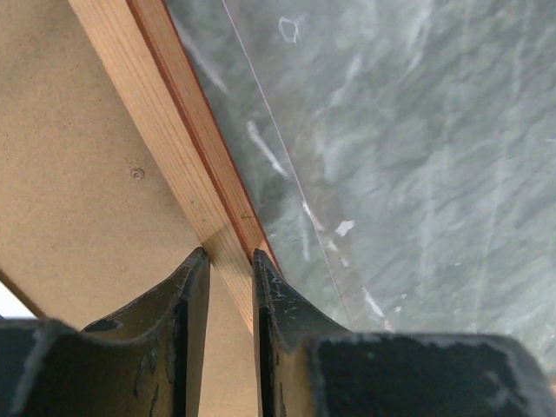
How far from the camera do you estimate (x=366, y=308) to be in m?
0.19

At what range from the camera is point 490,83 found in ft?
0.46

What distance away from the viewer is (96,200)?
141 millimetres

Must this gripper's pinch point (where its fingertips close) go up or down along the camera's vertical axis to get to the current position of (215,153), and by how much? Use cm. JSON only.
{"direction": "up", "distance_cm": 3.8}

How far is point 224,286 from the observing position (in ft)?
0.56

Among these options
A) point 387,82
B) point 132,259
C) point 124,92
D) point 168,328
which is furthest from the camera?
point 132,259

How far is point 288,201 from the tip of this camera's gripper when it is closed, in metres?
0.03

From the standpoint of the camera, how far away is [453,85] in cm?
13.8

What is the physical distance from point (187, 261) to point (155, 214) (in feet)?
0.12

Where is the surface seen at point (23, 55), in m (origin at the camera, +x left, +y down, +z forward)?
(0.082, -0.050, 0.114)

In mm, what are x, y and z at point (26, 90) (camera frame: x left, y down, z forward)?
(85, -40, 119)

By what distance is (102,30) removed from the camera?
0.10m

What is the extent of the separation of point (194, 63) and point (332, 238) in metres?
0.09

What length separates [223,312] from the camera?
0.18 m

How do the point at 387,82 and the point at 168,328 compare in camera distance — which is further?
the point at 387,82

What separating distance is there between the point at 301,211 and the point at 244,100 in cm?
5.2

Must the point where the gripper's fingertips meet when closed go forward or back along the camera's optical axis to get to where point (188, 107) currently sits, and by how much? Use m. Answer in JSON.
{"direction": "back", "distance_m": 0.026}

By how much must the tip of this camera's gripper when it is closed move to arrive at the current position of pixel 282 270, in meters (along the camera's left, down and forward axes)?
(-0.021, 0.010, 0.026)

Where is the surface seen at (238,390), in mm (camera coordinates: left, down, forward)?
(23, 105, 213)

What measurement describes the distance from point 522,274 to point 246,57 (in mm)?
165

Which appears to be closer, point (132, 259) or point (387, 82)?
point (387, 82)

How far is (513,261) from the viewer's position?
0.18 metres

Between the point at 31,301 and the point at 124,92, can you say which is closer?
the point at 124,92

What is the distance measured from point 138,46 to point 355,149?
8.5 cm

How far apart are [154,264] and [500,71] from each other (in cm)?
15.2

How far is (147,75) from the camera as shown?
0.11 metres

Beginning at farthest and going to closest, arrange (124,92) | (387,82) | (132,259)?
1. (132,259)
2. (387,82)
3. (124,92)
